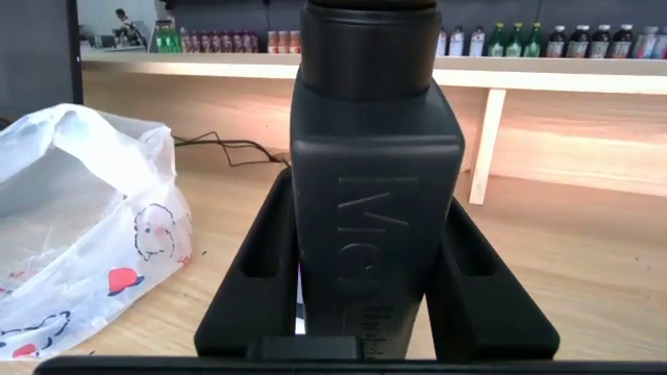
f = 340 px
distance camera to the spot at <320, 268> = 83 mm
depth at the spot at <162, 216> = 363 mm
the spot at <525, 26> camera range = 1587 mm
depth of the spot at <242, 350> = 64 mm
